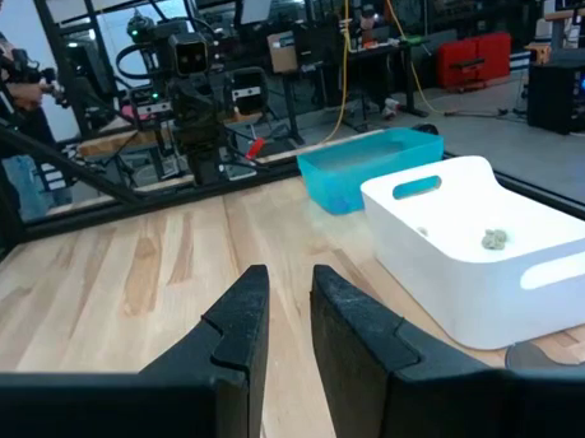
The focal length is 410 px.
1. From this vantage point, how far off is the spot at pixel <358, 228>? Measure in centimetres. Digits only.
49.0
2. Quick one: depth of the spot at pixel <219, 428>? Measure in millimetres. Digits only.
35
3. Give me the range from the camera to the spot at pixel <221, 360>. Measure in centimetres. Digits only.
6.0
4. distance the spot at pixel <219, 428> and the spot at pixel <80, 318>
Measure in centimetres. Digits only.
44.4
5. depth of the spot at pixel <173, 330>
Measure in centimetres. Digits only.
37.1
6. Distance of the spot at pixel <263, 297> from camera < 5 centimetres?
no
